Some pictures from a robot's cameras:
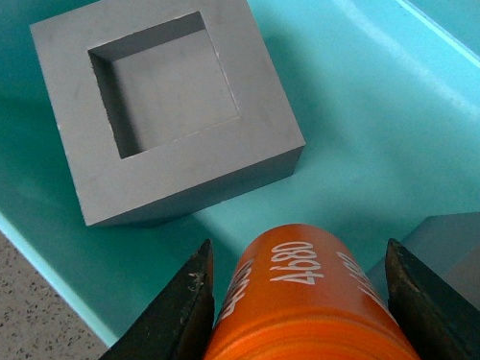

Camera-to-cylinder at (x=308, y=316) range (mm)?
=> I'd estimate 63mm.
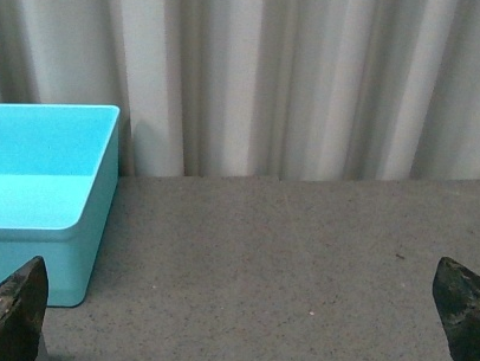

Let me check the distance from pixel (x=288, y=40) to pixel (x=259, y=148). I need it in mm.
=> approx 146mm
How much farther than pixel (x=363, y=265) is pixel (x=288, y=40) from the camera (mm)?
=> The gap is 84mm.
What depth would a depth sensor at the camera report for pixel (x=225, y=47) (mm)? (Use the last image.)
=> It's 568mm away.
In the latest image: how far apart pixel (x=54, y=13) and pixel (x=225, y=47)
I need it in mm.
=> That's roughly 204mm.
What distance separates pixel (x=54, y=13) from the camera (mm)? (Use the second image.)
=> 514mm or so.
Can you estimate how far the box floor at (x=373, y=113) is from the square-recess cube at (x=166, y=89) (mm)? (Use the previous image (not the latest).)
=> approx 128mm
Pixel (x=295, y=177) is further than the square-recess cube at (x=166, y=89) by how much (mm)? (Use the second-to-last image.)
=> 59mm behind.
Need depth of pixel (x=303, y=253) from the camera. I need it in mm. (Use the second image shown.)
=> That's 519mm.
